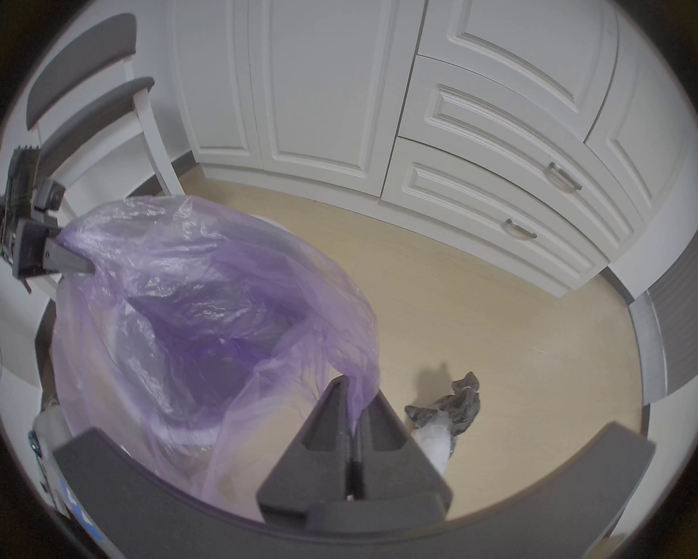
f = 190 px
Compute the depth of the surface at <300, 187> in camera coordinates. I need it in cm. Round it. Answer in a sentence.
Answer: From the viewpoint of this photo, the surface at <300, 187> is 58cm away.
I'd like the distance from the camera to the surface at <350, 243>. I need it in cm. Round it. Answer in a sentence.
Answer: Relative to the camera, the surface at <350, 243> sits at a depth of 52cm.
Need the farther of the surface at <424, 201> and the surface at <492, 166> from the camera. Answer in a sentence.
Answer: From the camera's viewpoint, the farther of the surface at <424, 201> and the surface at <492, 166> is the surface at <424, 201>.
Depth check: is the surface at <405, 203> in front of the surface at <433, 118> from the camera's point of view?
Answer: No
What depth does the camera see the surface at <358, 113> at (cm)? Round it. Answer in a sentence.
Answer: Along the camera's viewing axis, the surface at <358, 113> is 34cm out.
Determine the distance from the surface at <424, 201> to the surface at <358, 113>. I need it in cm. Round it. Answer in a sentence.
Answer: The surface at <358, 113> lies at a distance from the surface at <424, 201> of about 28cm.
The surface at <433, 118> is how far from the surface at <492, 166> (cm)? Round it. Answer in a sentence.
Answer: In the real scene, the surface at <492, 166> and the surface at <433, 118> are separated by 17cm, point to point.
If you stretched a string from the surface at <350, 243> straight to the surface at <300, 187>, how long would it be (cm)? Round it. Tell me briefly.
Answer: Straight-line distance, the surface at <350, 243> to the surface at <300, 187>: 27cm.
